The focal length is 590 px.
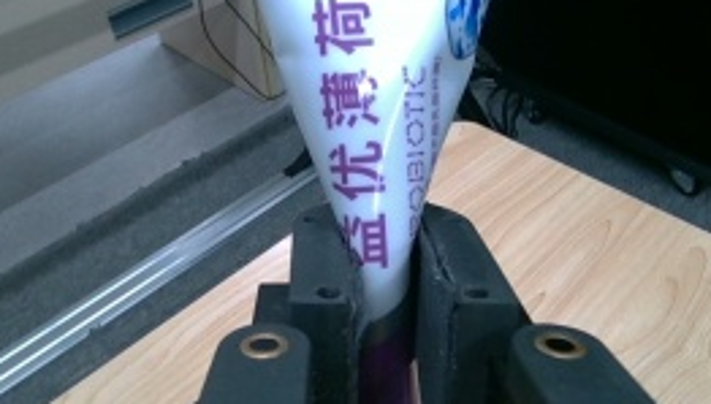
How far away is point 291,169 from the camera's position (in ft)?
4.743

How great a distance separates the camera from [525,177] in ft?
1.717

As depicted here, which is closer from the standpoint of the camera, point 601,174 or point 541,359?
point 541,359

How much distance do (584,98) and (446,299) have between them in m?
1.497

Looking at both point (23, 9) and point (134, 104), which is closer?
point (23, 9)

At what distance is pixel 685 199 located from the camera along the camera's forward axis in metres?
1.368

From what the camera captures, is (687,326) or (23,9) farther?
(23,9)

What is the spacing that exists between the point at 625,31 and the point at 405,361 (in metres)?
1.355

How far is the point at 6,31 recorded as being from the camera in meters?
1.120

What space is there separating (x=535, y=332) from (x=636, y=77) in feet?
4.579

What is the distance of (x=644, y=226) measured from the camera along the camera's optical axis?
1.557 ft

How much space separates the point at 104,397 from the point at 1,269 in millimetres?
1075

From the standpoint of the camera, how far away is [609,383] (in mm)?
66

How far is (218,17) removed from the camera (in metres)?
1.580

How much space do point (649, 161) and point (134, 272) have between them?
1215 mm

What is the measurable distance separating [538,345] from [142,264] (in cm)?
125.4

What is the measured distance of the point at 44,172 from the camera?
4.921 ft

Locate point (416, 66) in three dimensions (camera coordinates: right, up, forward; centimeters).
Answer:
(0.8, 1.8, 7.9)

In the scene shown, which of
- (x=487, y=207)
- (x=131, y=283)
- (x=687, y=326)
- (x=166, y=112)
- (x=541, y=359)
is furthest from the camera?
(x=166, y=112)

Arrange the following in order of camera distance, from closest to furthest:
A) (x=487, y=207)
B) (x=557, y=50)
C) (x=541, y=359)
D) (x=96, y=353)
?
(x=541, y=359), (x=487, y=207), (x=96, y=353), (x=557, y=50)

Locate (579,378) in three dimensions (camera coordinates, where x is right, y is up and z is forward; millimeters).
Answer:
(25, -20, 66)

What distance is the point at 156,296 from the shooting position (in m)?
1.203

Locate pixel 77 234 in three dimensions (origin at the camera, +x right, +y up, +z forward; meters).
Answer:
(-0.647, -0.076, 1.327)
